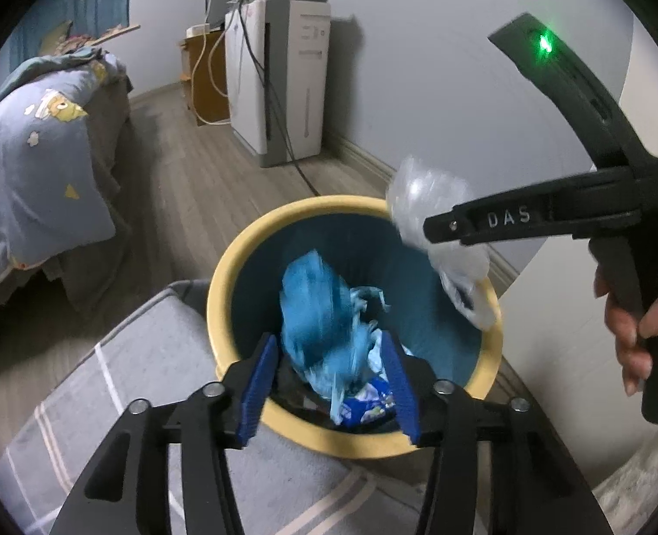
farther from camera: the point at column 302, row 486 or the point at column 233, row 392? The point at column 302, row 486.
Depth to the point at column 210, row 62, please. ~88.7 cm.
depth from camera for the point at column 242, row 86 ~70.7 cm.
